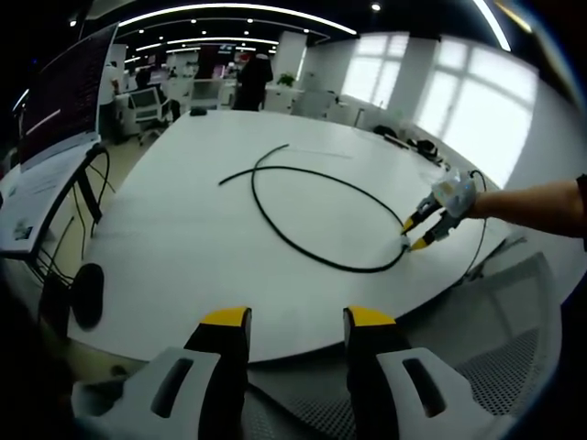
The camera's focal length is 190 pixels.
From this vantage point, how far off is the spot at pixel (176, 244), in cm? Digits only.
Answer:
26.9
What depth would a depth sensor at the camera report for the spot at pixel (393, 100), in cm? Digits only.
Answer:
248.6
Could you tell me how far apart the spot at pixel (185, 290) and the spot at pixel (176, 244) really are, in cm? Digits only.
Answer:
8.6
